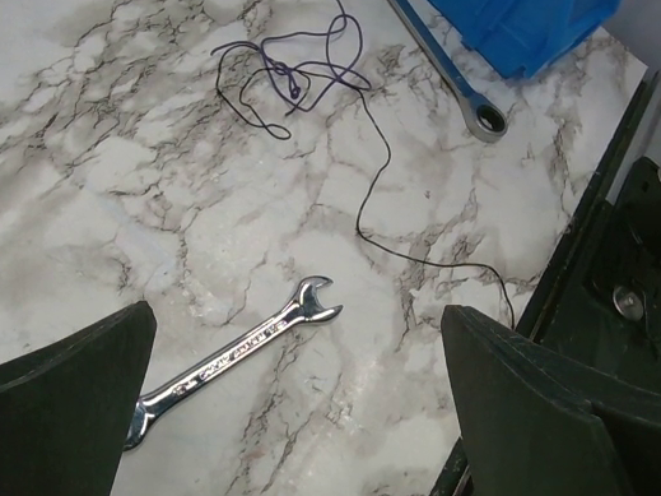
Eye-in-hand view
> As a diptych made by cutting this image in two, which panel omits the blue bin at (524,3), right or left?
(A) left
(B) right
A
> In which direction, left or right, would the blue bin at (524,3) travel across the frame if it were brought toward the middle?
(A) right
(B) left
B
